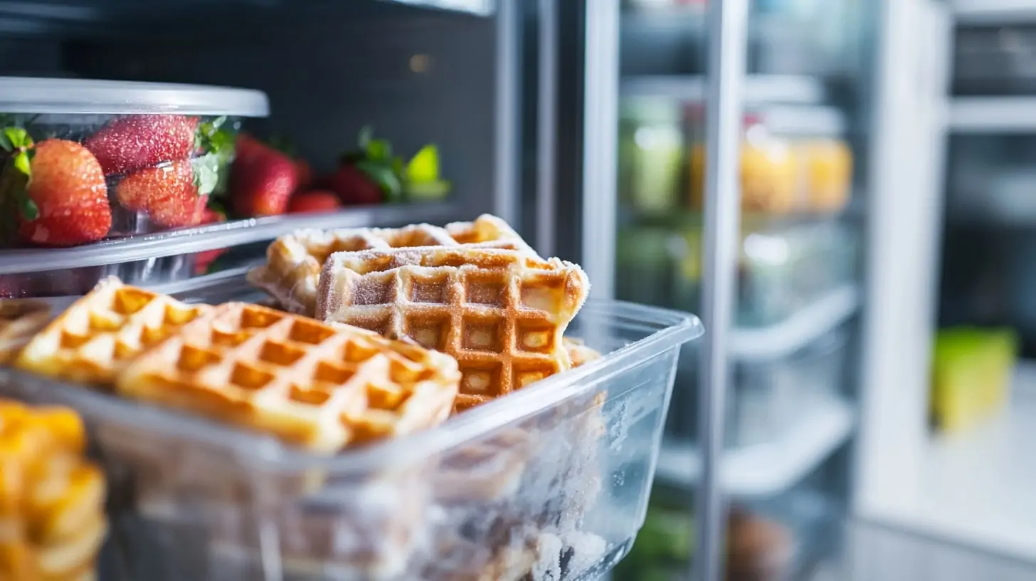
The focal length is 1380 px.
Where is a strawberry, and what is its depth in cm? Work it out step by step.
Position in the image: (142, 141)
Endpoints: (87, 149), (196, 129)
Apparent size = sqrt((196 - 87)^2 + (149 - 129)^2) = 111 px
Real size ≈ 4.0 cm
Distance from the camera = focal length * real size / apparent size = 1380 * 4.0 / 111 = 49.7 cm
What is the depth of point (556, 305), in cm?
47.1
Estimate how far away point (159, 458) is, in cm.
40.2
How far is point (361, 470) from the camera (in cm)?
39.0
